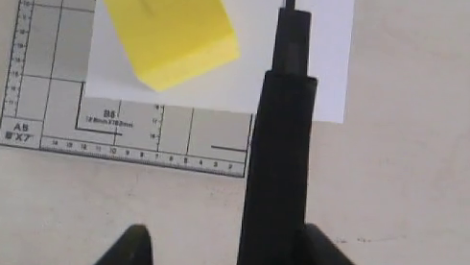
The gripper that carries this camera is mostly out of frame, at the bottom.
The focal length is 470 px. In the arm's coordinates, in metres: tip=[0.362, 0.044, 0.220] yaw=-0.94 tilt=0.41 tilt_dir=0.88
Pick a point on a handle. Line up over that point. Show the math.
Handle: at (270, 209)
Going straight down, the gripper lands at: (226, 250)
Offset right in the image ≈ 0.013 m
Offset up in the image ≈ 0.011 m
Image right, in the arm's axes = (cos(yaw), sin(yaw)) = (cos(-0.94), sin(-0.94)) = (0.590, -0.808)
Image up, in the arm's axes = (-sin(yaw), cos(yaw)) = (0.808, 0.590)
Move = offset right * image right + offset up * image up = 0.013 * (0.590, -0.808) + 0.011 * (0.808, 0.590) = (0.017, -0.004) m
Goal = tip + move = (0.362, 0.044) + (0.017, -0.004) = (0.379, 0.040) m
Distance to move = sqrt(0.017^2 + (-0.004)^2) = 0.017 m
Lined up already (within 0.02 m)? 0.017 < 0.02, so yes
